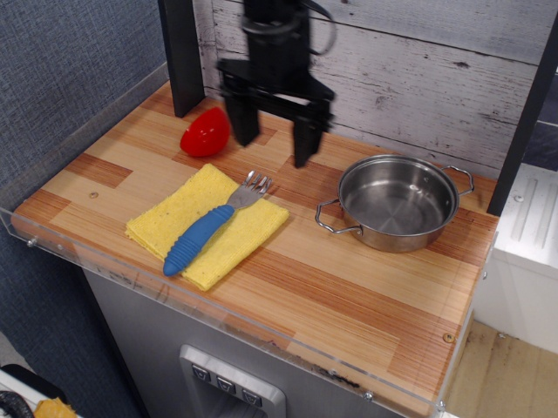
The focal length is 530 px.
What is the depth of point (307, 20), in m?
0.38
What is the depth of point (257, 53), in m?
0.37
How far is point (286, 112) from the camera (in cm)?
40.0
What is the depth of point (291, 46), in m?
0.37
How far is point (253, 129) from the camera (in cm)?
44.9
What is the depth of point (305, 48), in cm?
39.0
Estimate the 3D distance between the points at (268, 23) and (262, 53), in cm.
2.3
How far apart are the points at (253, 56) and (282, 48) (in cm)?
2.4
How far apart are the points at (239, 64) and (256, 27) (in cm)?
5.8
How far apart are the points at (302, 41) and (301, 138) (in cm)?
7.0
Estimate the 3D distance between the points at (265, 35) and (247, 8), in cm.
2.2
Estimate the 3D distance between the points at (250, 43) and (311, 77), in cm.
5.3
